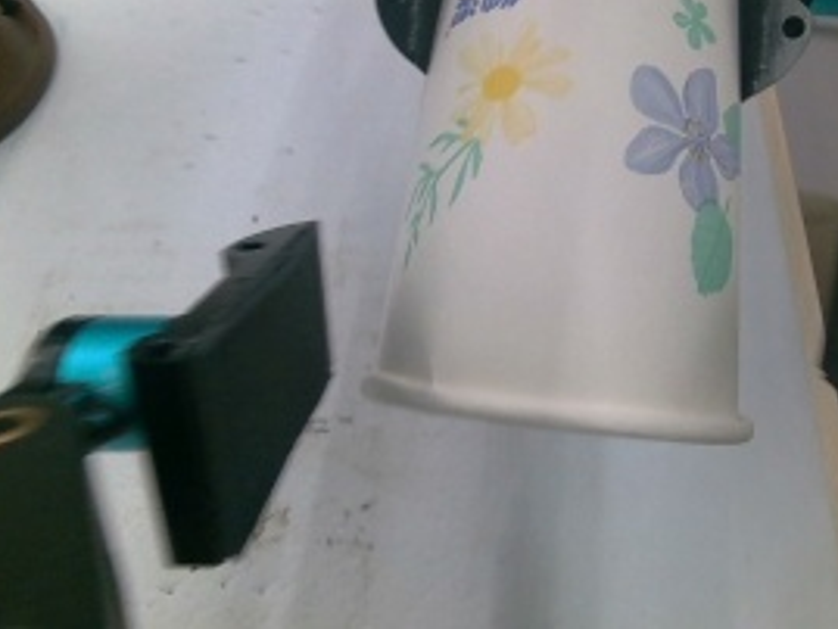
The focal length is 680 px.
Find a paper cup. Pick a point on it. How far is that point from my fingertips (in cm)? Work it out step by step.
Where the fingertips would meet: pixel (575, 300), depth ≈ 11.4 cm
Paper cup: pixel (559, 325), depth ≈ 9.2 cm
Ahead = object depth − fingertip depth = 9.2 − 11.4 = -2.2 cm
Right of the fingertips ≈ -0.4 cm
Down from the fingertips ≈ 0.2 cm
Straight-line distance = √(ahead² + right² + down²) = √((-2.2)² + (-0.4)² + 0.2²) = 2.2 cm
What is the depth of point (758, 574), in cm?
19.9
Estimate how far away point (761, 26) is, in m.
0.112
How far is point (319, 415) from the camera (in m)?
0.216
